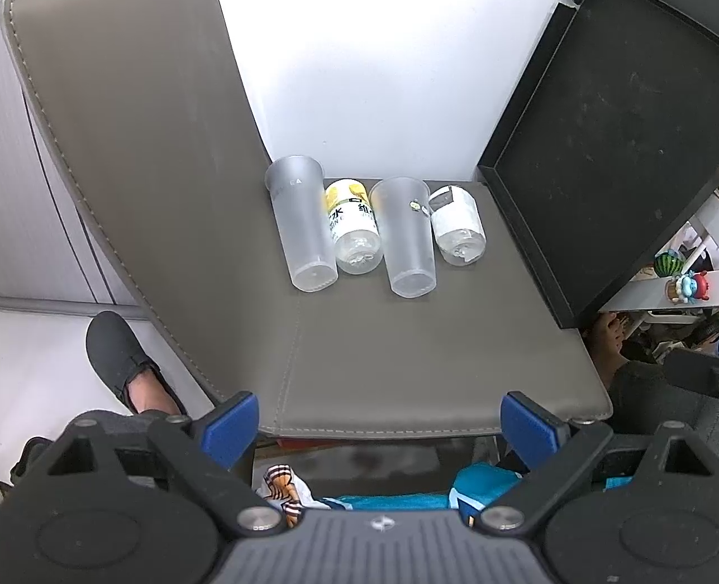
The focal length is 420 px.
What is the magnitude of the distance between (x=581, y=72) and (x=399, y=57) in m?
0.262

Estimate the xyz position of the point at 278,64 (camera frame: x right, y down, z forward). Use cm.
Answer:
(-11.7, -31.9, 52.1)

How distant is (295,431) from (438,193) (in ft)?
1.199

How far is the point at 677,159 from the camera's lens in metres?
0.344

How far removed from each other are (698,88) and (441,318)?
414 millimetres

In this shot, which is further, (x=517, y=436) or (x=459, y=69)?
(x=459, y=69)

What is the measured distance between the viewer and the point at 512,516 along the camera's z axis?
0.059 meters

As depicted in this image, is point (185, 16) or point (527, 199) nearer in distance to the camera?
point (185, 16)

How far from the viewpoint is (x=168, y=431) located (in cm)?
8.4

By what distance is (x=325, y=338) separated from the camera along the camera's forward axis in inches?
17.93

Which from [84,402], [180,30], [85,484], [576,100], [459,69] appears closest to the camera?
[85,484]

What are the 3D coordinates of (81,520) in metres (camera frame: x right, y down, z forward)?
(-0.047, 0.038, 0.051)

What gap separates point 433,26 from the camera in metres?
0.492

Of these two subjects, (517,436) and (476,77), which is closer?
(517,436)

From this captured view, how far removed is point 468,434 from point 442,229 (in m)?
0.261

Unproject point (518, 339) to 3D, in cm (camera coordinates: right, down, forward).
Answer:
(19.1, 5.7, 47.9)

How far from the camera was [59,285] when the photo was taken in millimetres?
804

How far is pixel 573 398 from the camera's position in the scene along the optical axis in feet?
1.407

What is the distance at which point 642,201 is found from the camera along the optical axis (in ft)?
1.309

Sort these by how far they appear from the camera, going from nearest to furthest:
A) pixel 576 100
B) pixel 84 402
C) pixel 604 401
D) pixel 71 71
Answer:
1. pixel 71 71
2. pixel 604 401
3. pixel 576 100
4. pixel 84 402

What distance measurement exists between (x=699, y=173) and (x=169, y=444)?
1.588 feet

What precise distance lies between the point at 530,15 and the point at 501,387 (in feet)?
1.694

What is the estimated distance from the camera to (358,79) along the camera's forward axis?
552 millimetres
